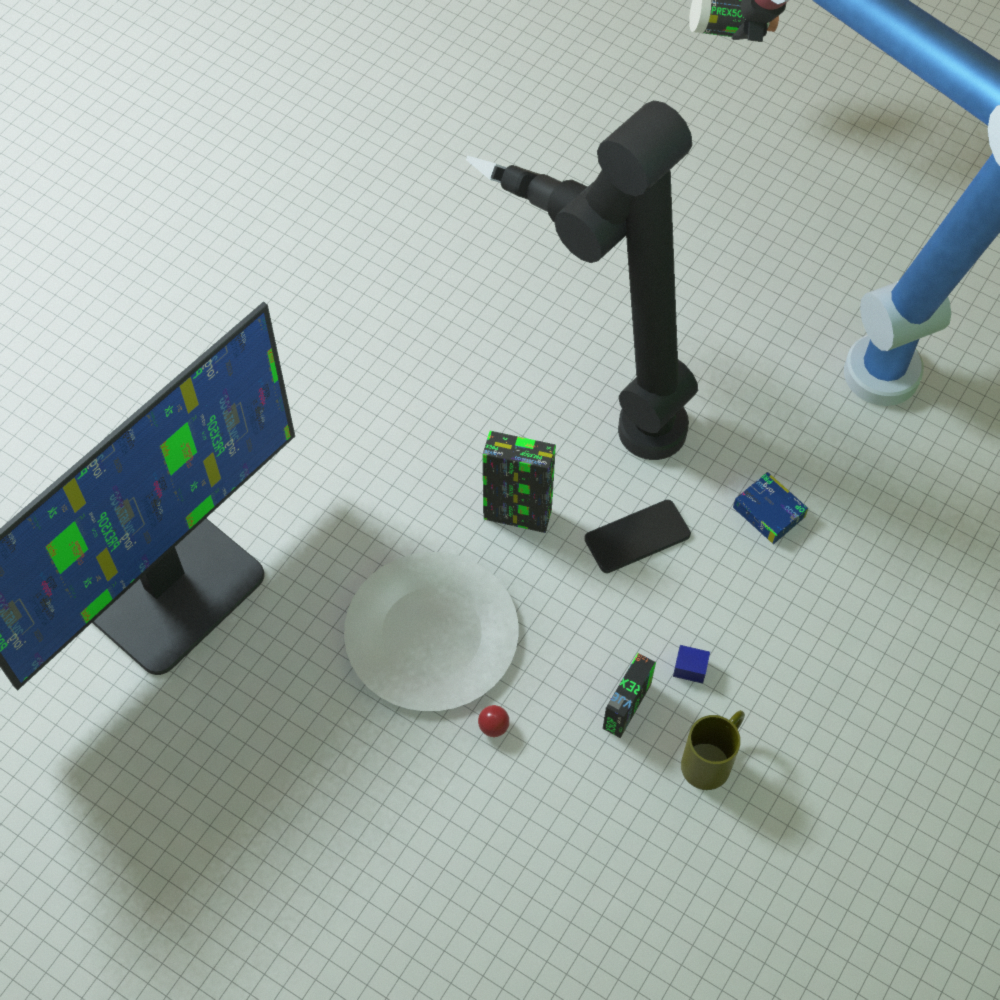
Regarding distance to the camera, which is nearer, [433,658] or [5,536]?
[5,536]

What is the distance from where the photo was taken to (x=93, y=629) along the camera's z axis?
2.261m

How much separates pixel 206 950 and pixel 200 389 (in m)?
0.708

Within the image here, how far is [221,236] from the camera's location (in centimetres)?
259.6

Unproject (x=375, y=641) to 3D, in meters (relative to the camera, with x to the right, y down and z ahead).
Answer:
(-0.173, 0.196, 2.245)

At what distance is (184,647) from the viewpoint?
223.7 cm

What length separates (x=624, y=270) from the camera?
2.565 meters

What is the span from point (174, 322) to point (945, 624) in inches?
48.90

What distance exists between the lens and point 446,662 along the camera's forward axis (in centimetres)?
223.4

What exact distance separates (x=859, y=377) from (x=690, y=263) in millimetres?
338

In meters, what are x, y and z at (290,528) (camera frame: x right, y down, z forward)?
(-0.303, 0.041, 2.339)

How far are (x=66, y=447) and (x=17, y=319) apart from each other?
255 millimetres

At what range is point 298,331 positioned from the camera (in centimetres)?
250.7

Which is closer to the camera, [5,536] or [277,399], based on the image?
[5,536]

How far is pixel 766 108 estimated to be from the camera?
8.957ft

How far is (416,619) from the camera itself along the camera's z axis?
7.432 ft

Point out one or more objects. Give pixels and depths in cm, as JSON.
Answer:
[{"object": "box", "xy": [770, 507], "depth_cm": 232.5}]

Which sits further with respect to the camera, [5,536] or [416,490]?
[416,490]
